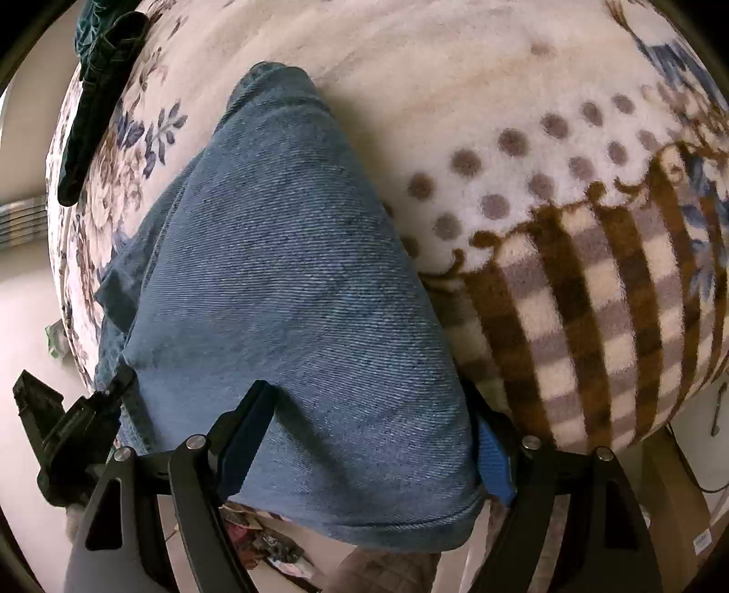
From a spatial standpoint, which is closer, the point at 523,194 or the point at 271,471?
the point at 523,194

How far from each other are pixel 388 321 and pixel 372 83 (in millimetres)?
104

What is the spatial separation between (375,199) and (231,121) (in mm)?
69

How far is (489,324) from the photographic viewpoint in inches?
4.21

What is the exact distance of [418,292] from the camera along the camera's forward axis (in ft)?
0.290

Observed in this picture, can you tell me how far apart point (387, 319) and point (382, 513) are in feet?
0.296

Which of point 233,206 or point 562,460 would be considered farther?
point 233,206

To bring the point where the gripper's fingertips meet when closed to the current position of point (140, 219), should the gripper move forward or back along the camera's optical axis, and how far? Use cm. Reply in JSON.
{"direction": "forward", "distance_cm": 4.1}

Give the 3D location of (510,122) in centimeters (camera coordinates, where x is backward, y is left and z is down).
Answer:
(-8.0, -5.8, -7.2)

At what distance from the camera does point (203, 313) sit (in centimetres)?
11.7

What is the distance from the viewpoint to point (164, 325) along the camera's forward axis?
0.141 metres

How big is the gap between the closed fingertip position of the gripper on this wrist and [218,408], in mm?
91

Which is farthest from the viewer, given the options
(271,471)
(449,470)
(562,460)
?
(271,471)

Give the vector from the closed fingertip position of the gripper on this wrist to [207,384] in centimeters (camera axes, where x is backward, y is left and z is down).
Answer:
(-1.5, 9.2, 0.9)

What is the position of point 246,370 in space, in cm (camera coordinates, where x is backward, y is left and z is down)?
(-12.0, 5.3, 2.9)

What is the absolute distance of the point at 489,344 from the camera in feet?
0.357

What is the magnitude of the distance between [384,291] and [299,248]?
0.098 ft

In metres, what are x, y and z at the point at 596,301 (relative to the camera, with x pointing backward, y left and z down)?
(-0.084, -0.095, -0.003)

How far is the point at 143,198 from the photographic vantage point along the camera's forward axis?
6.43 inches

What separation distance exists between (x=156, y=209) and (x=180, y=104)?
0.082 metres

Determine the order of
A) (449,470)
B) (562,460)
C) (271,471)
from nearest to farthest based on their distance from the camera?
1. (562,460)
2. (449,470)
3. (271,471)

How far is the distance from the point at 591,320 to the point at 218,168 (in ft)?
0.539

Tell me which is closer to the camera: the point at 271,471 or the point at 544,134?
the point at 544,134

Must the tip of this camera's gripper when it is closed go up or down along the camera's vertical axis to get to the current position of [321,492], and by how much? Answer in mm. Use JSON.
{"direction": "down", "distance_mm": 53}

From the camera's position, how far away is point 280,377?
10.8 cm

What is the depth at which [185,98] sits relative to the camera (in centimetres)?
12.6

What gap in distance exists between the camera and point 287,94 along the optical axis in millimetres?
81
